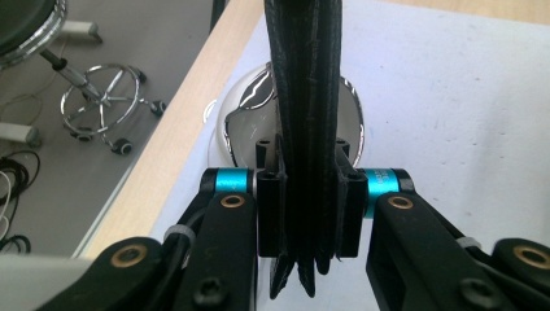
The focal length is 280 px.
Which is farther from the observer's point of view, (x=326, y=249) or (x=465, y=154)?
(x=465, y=154)

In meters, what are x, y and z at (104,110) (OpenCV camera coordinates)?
(-0.672, -0.174, 1.107)

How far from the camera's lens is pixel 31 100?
129.4cm

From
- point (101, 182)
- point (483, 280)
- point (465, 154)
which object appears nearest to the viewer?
point (483, 280)

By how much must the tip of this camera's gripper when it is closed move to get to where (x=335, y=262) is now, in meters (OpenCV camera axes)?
(0.050, 0.100, 0.164)

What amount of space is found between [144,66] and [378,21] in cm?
117.0

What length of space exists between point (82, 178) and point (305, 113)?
127.8 centimetres

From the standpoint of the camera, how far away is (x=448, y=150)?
0.997 ft

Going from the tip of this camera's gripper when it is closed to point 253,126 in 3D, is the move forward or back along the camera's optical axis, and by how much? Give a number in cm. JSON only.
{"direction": "forward", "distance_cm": 11.6}

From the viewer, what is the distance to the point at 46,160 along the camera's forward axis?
1156mm

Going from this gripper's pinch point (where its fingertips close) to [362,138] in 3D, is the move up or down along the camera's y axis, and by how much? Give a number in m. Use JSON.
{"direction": "up", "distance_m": 0.021}

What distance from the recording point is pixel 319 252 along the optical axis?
0.095 m

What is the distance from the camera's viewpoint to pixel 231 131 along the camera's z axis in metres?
0.223

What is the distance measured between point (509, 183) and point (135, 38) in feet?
5.009

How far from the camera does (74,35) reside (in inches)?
53.68

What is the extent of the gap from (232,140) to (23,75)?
1.689m

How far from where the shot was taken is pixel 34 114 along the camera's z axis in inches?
49.49

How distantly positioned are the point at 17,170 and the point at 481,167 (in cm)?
154.1

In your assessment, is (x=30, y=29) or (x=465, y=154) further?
(x=30, y=29)

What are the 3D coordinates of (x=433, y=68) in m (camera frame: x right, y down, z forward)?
(0.199, -0.108, 0.346)

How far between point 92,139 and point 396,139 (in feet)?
4.047

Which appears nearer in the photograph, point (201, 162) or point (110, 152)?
point (201, 162)

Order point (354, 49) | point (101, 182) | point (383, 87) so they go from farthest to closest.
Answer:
1. point (101, 182)
2. point (354, 49)
3. point (383, 87)

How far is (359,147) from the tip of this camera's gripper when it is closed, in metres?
0.149

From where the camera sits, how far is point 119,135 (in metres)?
1.149

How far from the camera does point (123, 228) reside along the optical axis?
32.4 cm

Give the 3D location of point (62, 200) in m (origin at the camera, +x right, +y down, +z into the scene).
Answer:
(-0.815, 0.176, 1.076)
